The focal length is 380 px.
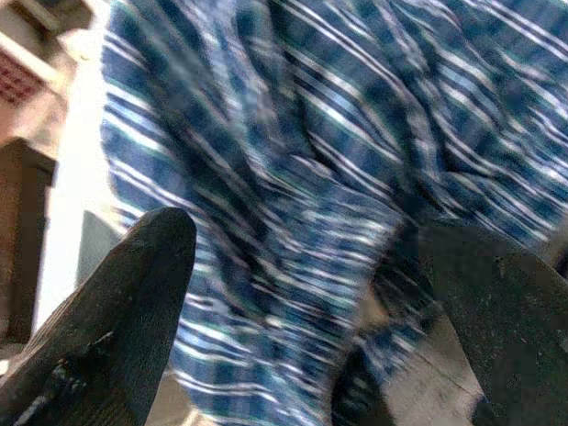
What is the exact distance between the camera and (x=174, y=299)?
0.087 metres

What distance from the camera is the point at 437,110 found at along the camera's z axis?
149 millimetres

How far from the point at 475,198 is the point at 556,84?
6.0 centimetres

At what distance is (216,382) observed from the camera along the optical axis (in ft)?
0.454

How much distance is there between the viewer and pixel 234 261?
0.140 metres

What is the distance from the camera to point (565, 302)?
0.202 feet

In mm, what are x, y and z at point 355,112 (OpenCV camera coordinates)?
(27, -37, 139)

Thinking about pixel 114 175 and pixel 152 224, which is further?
pixel 114 175

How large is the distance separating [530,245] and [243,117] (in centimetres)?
12.7

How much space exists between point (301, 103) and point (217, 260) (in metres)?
0.066

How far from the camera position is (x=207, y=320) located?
0.445 ft

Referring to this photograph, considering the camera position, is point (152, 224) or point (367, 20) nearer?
point (152, 224)

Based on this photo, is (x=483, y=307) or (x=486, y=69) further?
(x=486, y=69)

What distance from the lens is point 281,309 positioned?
0.139m

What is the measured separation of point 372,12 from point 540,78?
0.077 m

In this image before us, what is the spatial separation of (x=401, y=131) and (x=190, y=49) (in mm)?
85

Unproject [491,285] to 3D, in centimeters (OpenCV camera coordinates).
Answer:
(4.1, 1.4, 7.3)

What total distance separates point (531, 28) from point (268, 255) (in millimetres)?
145

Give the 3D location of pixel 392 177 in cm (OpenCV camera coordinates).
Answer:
(4.1, -1.3, 14.3)

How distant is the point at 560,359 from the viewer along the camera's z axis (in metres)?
0.059

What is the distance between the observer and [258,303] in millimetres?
141
